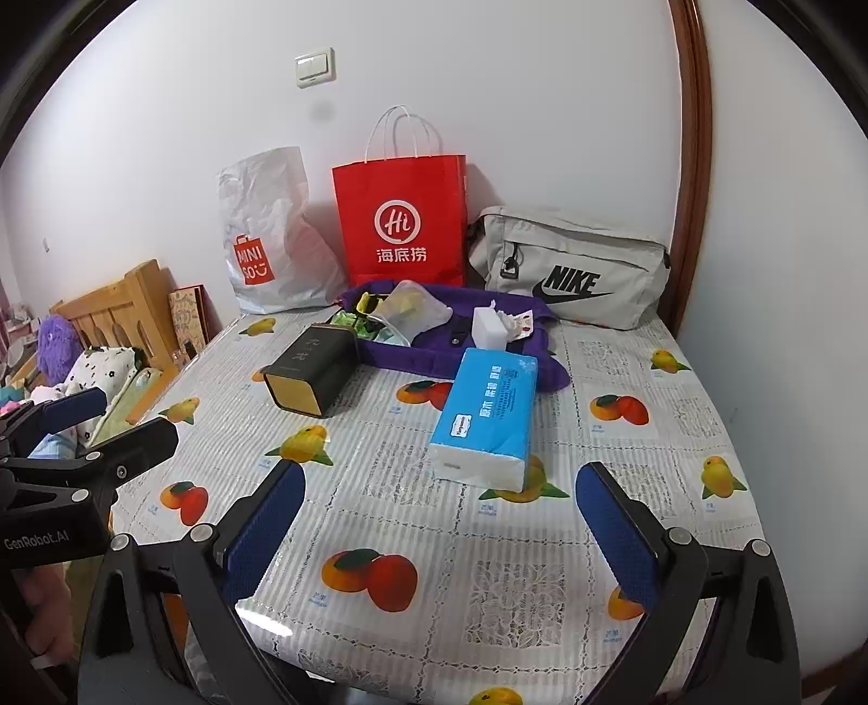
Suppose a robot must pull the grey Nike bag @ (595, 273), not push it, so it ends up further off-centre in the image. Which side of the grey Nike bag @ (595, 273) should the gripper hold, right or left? right
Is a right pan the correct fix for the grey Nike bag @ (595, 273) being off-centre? yes
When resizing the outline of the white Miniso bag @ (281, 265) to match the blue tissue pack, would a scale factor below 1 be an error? no
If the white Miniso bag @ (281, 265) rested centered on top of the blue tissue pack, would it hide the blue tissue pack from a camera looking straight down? yes
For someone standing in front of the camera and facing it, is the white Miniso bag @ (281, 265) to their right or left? right
